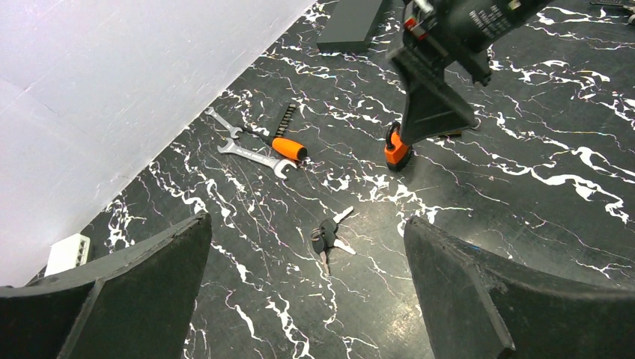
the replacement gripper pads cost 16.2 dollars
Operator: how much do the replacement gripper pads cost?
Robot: they cost 16.2 dollars.
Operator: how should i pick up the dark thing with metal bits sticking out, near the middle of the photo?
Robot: by its dark body, avoiding the points
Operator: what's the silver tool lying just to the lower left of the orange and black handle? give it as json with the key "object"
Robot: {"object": "wrench"}
Operator: How far does the orange-handled screwdriver at (288,146) sit from the gripper fingertips?
Robot: 14.6 in
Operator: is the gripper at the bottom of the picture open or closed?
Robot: it's open, with its two fingers spread well apart.
